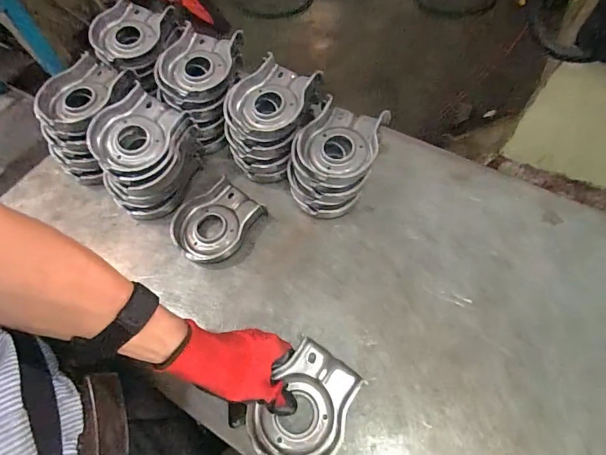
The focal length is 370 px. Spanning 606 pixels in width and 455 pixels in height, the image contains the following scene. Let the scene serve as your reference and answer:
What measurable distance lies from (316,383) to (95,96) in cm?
49.4

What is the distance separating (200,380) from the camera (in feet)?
1.08

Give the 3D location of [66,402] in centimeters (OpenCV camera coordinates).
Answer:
(-18.3, 13.5, 28.6)

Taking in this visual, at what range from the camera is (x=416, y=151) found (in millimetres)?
578

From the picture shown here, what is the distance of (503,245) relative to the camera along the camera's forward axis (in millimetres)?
487

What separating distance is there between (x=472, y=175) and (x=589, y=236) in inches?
6.61

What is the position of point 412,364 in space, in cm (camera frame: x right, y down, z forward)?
(12.6, 15.8, 42.6)

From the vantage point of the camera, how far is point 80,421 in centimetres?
28.8

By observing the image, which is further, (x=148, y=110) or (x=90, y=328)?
(x=148, y=110)

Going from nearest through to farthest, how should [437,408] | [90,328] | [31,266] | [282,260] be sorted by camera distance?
[31,266], [90,328], [437,408], [282,260]

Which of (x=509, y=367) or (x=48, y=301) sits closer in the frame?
(x=48, y=301)

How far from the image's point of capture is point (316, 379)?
41.7cm

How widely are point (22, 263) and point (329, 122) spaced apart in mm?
394

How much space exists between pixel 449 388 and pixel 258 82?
47.0cm

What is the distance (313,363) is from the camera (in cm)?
42.7

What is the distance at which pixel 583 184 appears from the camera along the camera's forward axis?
561 millimetres

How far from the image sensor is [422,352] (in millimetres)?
430

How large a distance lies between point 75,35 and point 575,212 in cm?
186.5

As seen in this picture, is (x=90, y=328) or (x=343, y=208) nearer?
(x=90, y=328)

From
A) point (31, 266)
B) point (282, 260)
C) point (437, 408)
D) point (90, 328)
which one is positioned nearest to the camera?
point (31, 266)

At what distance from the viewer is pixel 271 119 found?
0.51 meters

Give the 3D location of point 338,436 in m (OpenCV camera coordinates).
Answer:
(0.038, 0.220, 0.388)

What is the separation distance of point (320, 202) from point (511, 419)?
331mm
